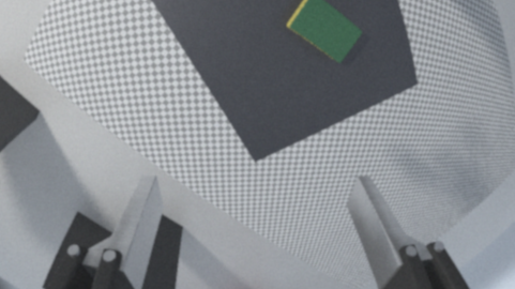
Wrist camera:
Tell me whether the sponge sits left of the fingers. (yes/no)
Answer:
no
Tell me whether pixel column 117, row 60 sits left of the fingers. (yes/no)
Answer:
yes
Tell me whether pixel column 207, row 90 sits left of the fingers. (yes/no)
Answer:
yes
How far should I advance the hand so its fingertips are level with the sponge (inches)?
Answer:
11.0
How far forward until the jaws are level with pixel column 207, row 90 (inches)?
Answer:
11.6
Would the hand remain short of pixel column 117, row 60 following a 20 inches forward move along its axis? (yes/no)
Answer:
no
